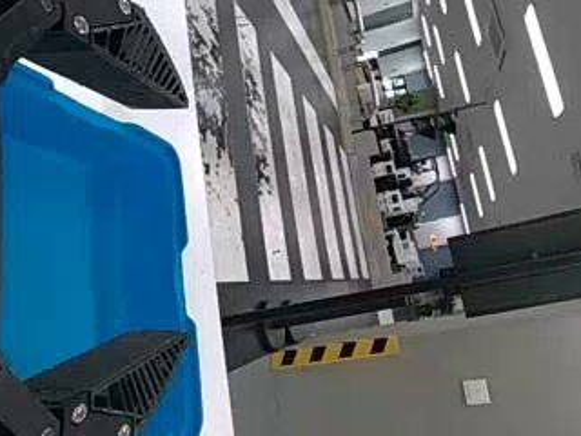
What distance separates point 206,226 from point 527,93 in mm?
4842

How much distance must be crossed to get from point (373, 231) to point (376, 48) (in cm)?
335.4

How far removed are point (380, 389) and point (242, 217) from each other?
1.349 m

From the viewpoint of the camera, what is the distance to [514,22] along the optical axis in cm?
424.1

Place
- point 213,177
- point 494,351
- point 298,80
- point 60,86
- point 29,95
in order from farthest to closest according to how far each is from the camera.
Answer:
point 298,80 → point 213,177 → point 494,351 → point 60,86 → point 29,95

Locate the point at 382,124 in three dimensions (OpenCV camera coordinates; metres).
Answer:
(1.659, -1.686, 6.965)

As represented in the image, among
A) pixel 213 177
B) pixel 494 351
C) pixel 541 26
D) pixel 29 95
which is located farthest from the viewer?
pixel 541 26

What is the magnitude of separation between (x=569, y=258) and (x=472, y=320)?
0.953m

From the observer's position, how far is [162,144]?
0.466 m

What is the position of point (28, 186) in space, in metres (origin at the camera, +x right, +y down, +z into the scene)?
(-0.237, -0.029, 0.381)

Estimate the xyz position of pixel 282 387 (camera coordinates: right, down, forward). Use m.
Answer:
(-0.046, 1.075, 2.506)

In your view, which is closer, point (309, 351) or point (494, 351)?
point (494, 351)

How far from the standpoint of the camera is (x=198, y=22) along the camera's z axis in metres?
2.604

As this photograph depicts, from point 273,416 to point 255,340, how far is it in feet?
1.581

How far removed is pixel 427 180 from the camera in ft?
22.485

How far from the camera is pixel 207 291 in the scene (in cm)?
61.8

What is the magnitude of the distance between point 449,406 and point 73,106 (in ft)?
7.499

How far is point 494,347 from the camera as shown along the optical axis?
1978 millimetres

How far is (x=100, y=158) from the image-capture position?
0.448 meters

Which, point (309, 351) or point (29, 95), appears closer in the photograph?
point (29, 95)

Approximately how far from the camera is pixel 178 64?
2.257 ft

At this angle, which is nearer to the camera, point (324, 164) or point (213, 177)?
point (213, 177)

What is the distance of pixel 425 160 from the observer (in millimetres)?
6867
